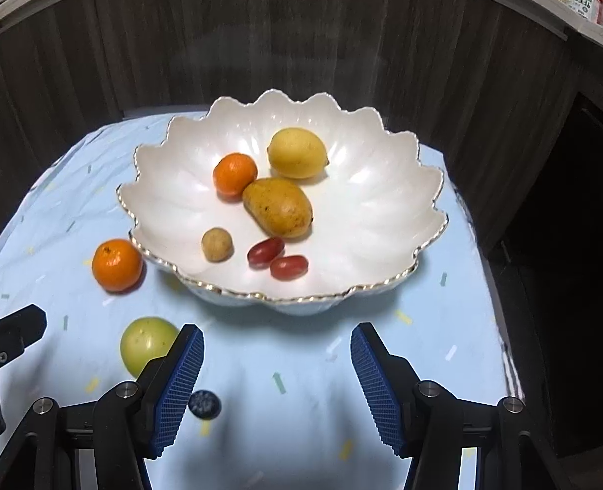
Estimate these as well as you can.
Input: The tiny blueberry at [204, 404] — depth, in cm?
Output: ~17.4 cm
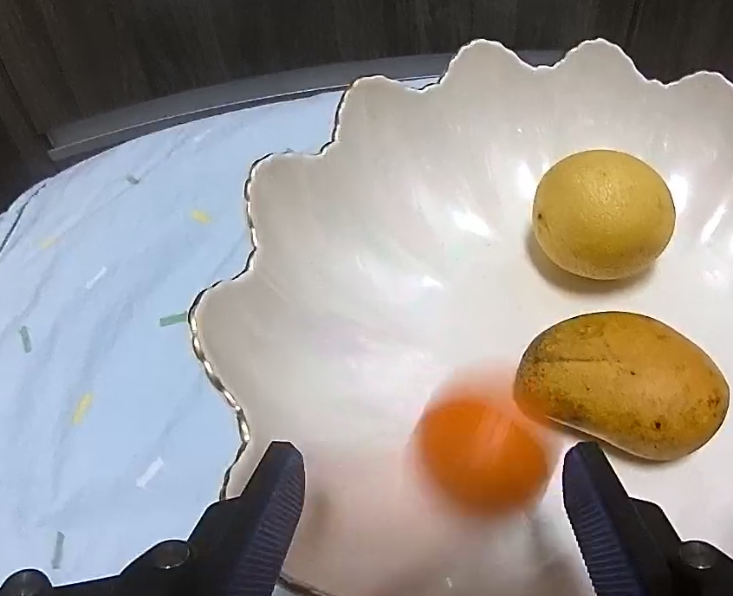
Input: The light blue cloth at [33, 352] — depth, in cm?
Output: ~23.2 cm
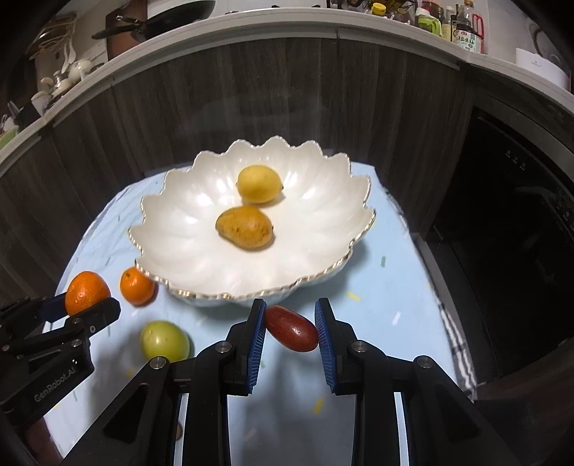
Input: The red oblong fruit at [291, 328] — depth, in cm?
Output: ~10.4 cm
